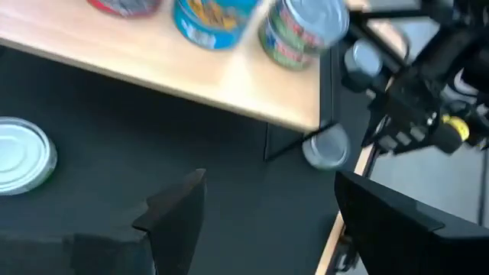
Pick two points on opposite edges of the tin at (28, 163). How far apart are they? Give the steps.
True size ≈ 7.9 cm
Endpoints: (28, 121), (28, 190)
Size in the image = 190 - 121 = 69 px
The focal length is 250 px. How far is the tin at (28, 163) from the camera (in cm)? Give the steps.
Depth = focal length · true size / size in the image = 250 · 7.9 / 69 = 28.6 cm
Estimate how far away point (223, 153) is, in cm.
40.3
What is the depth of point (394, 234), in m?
0.069
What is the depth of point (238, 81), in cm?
27.7
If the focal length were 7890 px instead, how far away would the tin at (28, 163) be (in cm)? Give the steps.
Depth = focal length · true size / size in the image = 7890 · 7.9 / 69 = 903.3 cm
